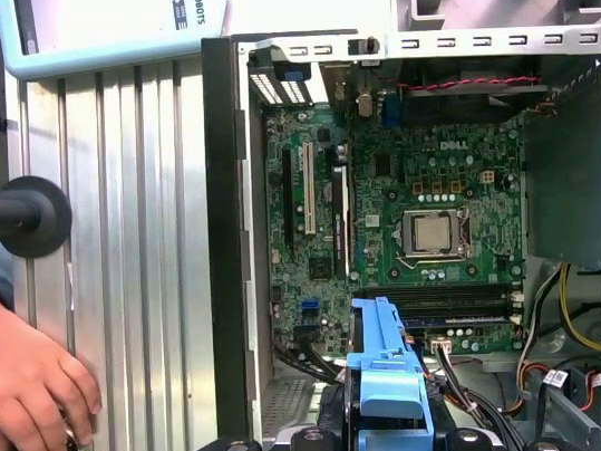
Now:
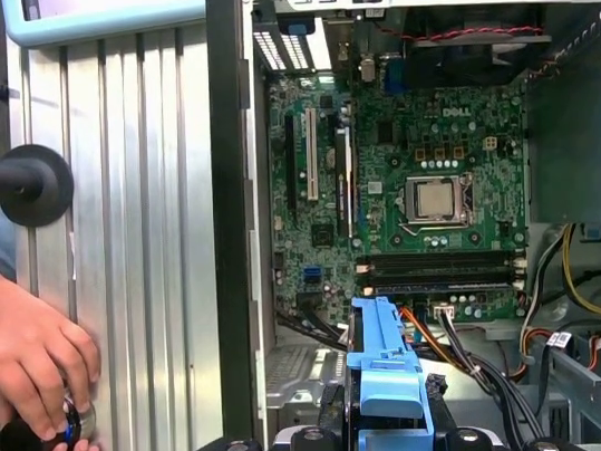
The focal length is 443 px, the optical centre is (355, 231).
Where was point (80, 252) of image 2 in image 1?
[78, 283]
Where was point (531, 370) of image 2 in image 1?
[527, 405]
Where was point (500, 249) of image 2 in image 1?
[497, 282]
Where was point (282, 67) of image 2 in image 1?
[279, 101]
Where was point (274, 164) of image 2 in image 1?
[272, 197]
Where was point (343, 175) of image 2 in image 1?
[340, 215]
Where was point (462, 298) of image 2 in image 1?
[459, 332]
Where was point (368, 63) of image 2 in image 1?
[365, 98]
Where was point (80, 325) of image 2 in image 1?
[79, 358]
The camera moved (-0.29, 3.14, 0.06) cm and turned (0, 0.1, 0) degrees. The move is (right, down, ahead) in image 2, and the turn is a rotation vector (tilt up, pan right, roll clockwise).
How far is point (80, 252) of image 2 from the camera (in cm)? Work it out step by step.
Same point in image 1: (78, 283)
Lens distortion: small
With the camera's turn undone = (78, 283) rotated by (0, -0.1, 0) degrees = (77, 283)
Shift in y = 283 − 252 = 31 px
Pixels from centre = 283 − 231 = 52 px
Depth = (focal length × move down − pixels from centre × move ahead) / shift = (443 × 3.14 − 52 × 0.06) / 31 = (1391.02 − 3.12) / 31 = 1387.9 / 31 = 44.8 cm
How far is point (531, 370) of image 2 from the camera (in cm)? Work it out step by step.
Same point in image 1: (527, 405)
Lens distortion: small
With the camera's turn undone = (527, 405) rotated by (0, -0.1, 0) degrees = (526, 405)
Shift in y = 405 − 370 = 35 px
Pixels from centre = 405 − 231 = 174 px
Depth = (focal length × move down − pixels from centre × move ahead) / shift = (443 × 3.14 − 174 × 0.06) / 35 = (1391.02 − 10.44) / 35 = 1380.58 / 35 = 39.4 cm
